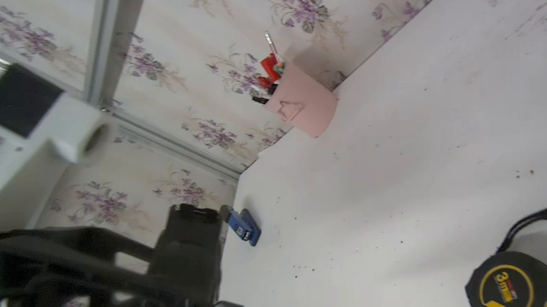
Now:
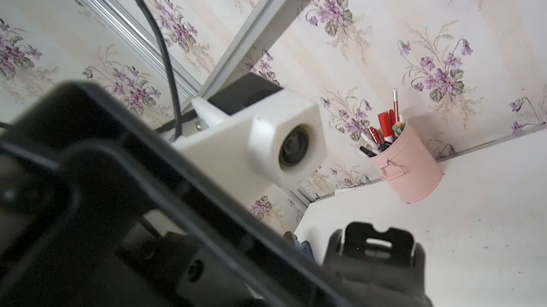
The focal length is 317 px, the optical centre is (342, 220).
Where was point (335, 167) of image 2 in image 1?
[250, 131]
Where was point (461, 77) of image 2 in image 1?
[322, 1]
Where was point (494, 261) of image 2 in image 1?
[383, 154]
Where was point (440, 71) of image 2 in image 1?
[301, 2]
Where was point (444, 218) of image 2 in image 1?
[344, 136]
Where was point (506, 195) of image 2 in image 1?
[384, 95]
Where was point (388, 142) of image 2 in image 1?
[275, 84]
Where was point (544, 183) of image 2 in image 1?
[408, 73]
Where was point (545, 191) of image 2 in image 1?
[410, 80]
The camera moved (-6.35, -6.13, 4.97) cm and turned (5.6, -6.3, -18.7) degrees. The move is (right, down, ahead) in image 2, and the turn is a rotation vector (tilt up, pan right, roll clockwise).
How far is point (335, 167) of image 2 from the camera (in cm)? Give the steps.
In image 1: (250, 131)
Lens distortion: small, but non-square pixels can throw off triangulation
Depth by eye ≈ 79.8 cm
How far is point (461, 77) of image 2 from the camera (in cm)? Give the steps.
In image 1: (322, 1)
Lens distortion: small, but non-square pixels can throw off triangulation
Depth by eye ≈ 50.6 cm
